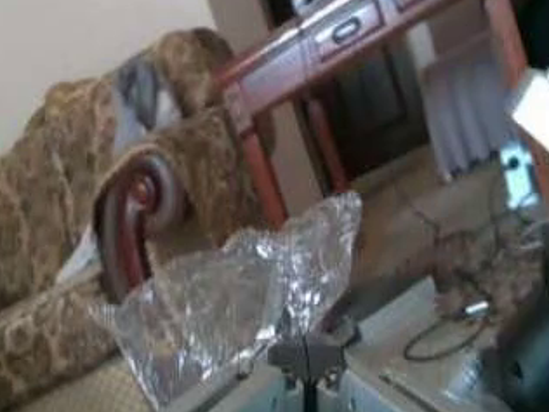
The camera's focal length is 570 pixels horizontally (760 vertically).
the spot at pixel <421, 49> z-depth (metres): 3.996
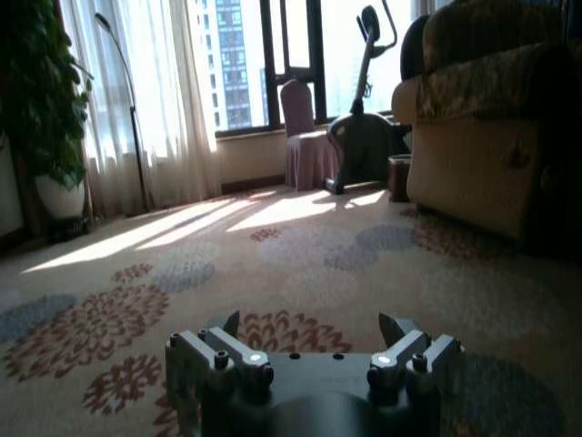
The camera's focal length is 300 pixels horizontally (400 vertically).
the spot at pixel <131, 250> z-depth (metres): 2.016
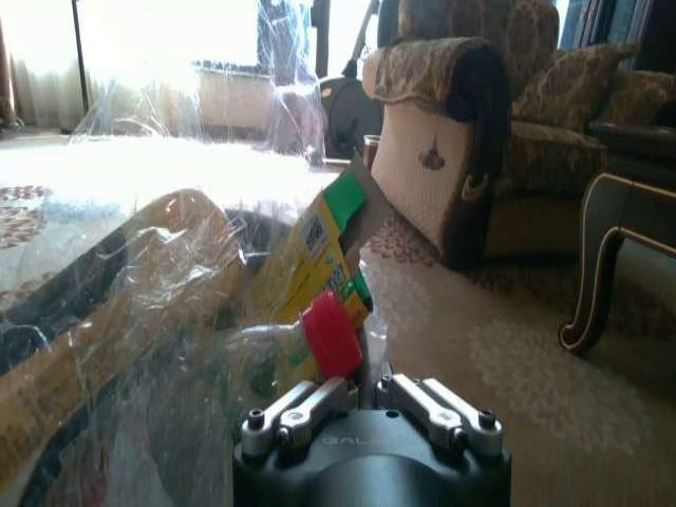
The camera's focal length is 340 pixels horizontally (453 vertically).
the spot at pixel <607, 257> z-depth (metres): 0.950
